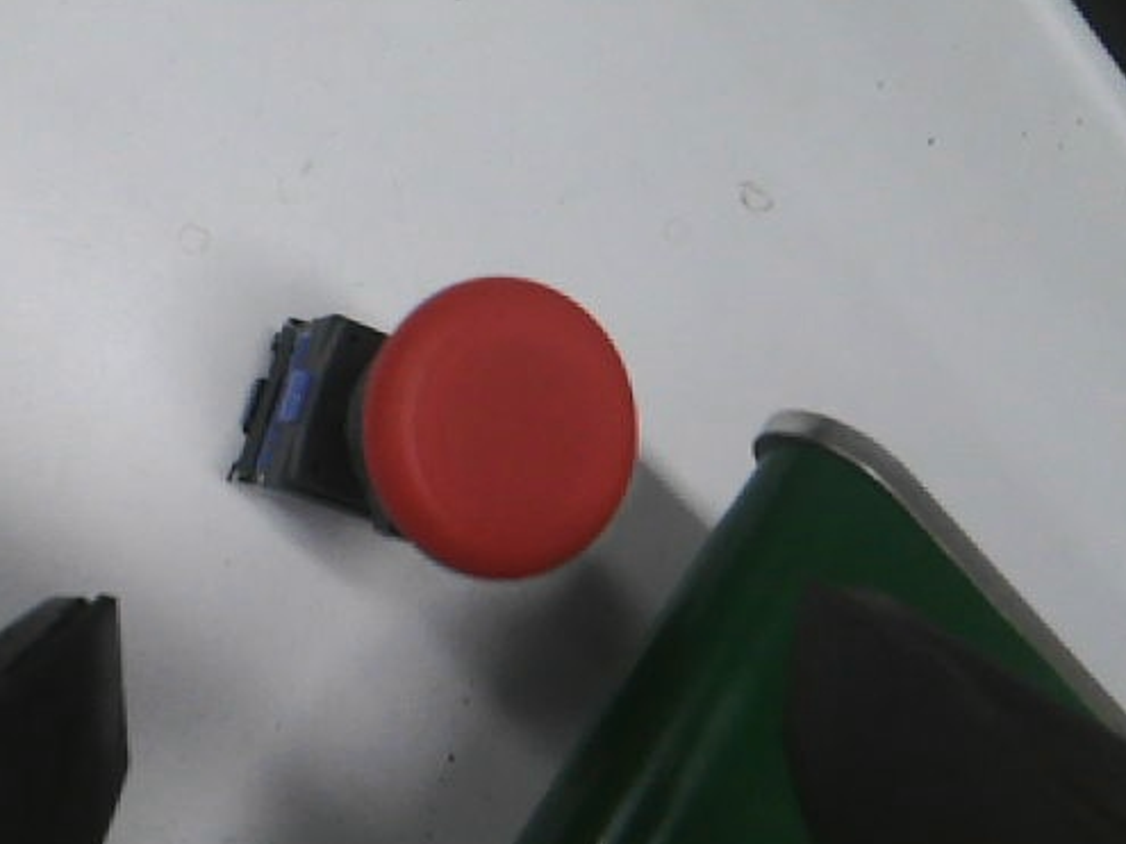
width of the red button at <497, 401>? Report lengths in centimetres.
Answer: roughly 3.8 centimetres
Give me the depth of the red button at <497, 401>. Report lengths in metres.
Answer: I'd estimate 0.144 metres.
